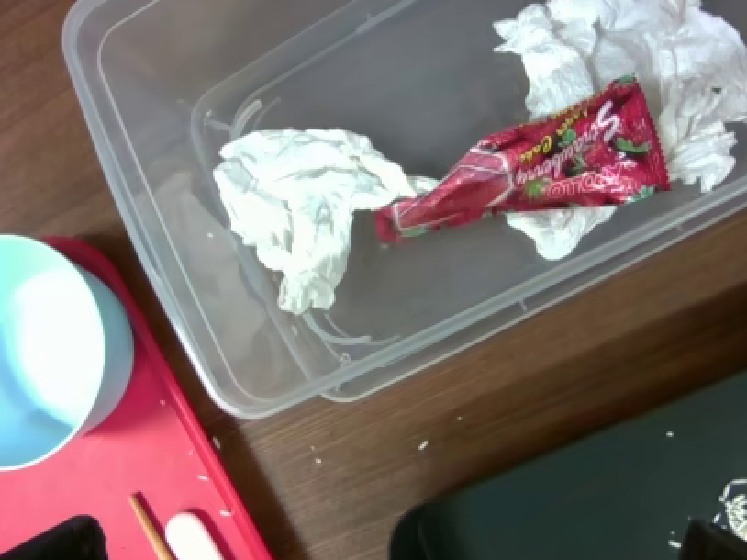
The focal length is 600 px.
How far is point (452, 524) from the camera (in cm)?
30.5
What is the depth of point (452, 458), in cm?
30.8
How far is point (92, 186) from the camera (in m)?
0.34
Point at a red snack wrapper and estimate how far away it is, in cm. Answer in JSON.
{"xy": [577, 158], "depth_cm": 27.0}
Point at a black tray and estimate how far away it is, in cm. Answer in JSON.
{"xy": [533, 559], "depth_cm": 29.9}
